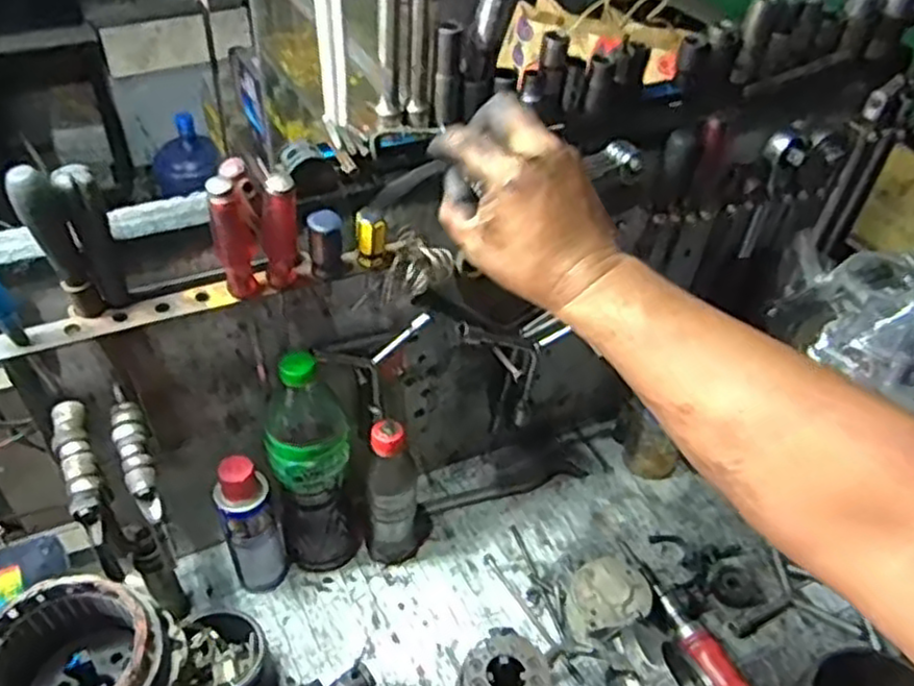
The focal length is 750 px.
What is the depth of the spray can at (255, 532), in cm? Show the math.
Opposite edges: (231, 454), (270, 590)
Real size: about 13.9 cm
Size in pixels = sqrt((270 - 231)^2 + (590 - 454)^2) = 141 px
Distance from the camera = focal length * real size / size in pixels = 750 * 13.9 / 141 = 73.9 cm
